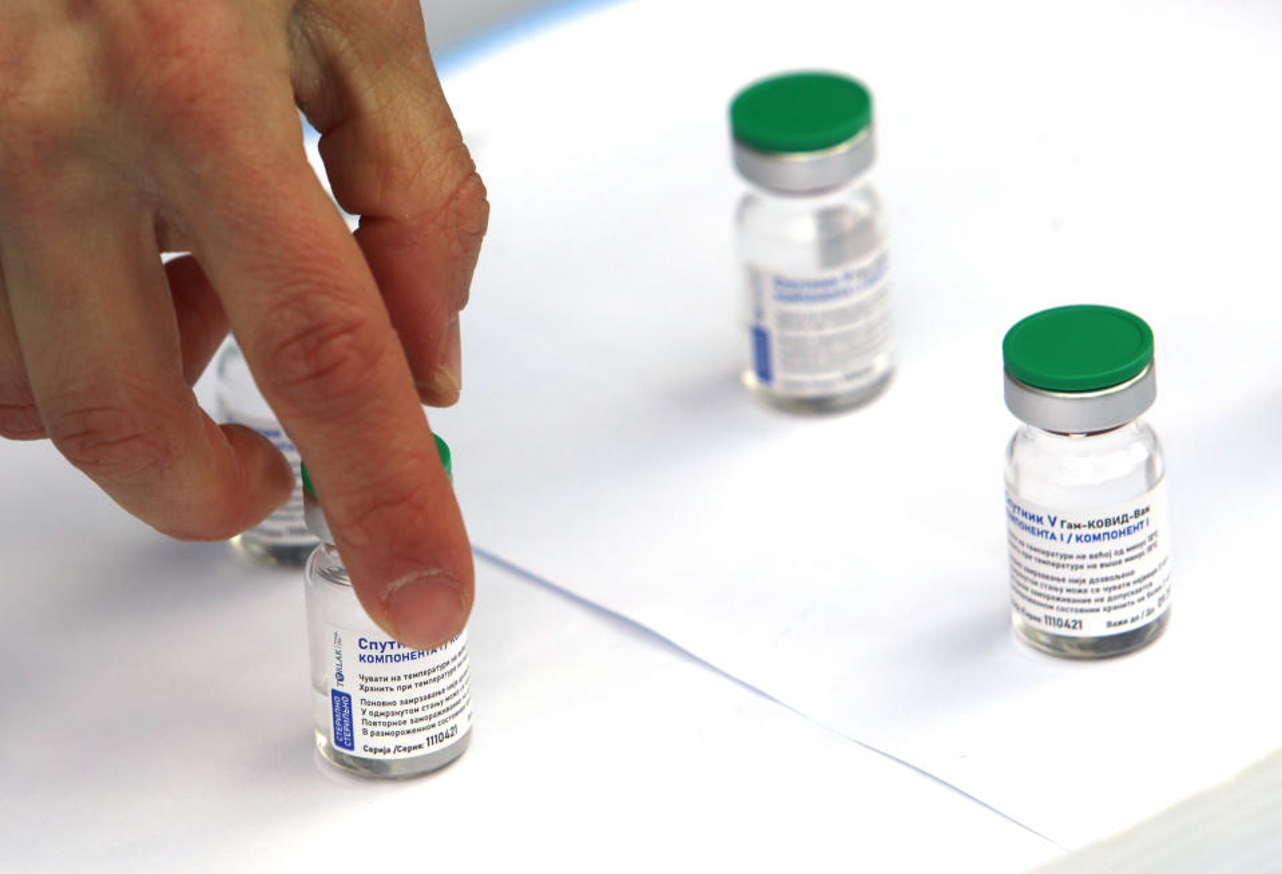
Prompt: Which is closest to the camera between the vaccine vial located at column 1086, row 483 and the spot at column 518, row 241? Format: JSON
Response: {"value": "vaccine vial located at column 1086, row 483"}

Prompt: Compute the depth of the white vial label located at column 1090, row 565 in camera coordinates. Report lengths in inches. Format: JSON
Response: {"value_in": 16.6}

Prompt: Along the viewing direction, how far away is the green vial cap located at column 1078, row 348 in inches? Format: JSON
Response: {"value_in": 16.5}

